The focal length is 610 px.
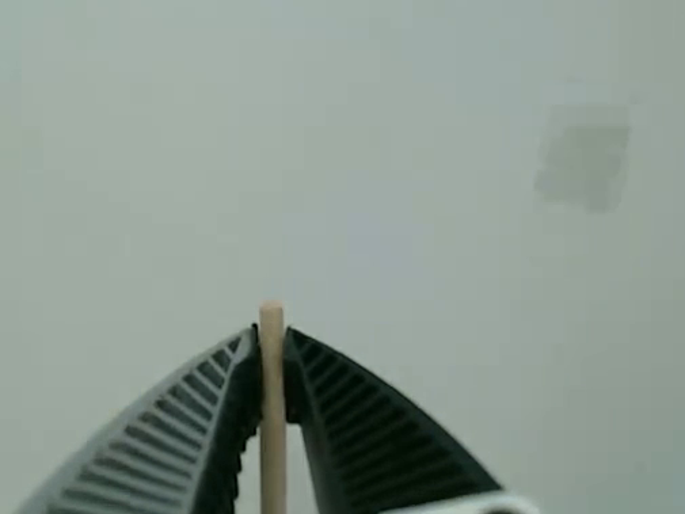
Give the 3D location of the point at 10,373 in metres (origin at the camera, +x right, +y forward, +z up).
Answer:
(-0.195, 0.359, -0.068)

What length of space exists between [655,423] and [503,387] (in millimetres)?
103

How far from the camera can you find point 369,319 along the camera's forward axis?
36.7 centimetres

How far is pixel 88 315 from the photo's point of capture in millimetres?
354

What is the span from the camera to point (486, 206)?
0.361 meters

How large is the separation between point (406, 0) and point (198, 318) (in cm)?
21.6

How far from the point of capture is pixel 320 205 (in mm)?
353

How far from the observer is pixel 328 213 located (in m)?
0.354

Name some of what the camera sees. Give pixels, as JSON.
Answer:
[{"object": "single wooden chopstick", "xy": [271, 452]}]

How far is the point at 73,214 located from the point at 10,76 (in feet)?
0.269

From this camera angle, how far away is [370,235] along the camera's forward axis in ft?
1.176

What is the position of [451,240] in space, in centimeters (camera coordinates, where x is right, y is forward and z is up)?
(6.4, 36.3, 1.0)

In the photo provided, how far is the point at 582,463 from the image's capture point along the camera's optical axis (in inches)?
15.59

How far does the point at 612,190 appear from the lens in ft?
1.199

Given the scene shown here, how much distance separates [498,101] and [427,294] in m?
0.119
